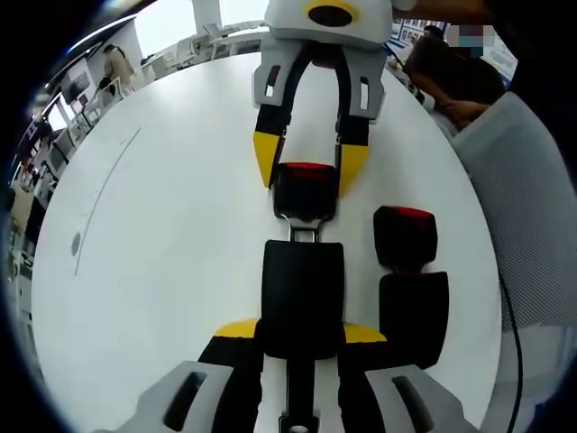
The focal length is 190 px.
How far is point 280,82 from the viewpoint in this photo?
0.387 ft

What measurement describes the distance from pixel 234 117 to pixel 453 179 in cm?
31.7

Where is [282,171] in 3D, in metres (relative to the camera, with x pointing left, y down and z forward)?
(0.012, -0.049, 0.151)

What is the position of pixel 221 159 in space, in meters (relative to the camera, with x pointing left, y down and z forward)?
(0.084, -0.079, 0.189)

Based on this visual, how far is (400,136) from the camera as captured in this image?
21.7cm

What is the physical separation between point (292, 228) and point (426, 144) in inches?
9.55

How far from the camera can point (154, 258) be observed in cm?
14.4

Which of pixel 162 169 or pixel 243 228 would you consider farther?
pixel 162 169

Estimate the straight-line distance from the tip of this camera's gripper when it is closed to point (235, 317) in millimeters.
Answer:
52

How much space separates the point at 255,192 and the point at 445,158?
0.905 feet

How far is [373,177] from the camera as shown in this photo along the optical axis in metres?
0.183

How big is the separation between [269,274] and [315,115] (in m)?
0.218

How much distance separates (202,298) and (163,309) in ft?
0.142

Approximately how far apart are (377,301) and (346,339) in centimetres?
6.4

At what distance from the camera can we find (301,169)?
150 mm

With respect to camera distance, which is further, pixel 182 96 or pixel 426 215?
pixel 182 96

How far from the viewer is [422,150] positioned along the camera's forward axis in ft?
0.688

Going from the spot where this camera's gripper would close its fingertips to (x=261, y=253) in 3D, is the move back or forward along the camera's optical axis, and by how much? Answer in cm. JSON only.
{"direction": "forward", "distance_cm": 3.4}

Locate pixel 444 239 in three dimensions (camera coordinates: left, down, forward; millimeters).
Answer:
(-156, 9, 158)

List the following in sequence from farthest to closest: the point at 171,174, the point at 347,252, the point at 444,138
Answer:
the point at 444,138 → the point at 171,174 → the point at 347,252

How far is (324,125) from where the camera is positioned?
214 mm

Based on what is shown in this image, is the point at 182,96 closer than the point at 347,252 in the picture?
No

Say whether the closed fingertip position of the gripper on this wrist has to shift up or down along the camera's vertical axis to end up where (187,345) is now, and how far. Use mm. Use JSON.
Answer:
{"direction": "down", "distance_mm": 35}

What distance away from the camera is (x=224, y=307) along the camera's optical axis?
0.433 feet

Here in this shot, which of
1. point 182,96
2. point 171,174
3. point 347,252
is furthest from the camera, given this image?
point 182,96

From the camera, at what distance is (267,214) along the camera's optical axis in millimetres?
163

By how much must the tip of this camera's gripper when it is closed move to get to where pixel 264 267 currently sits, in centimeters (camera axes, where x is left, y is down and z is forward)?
(2.4, -3.6, 0.1)
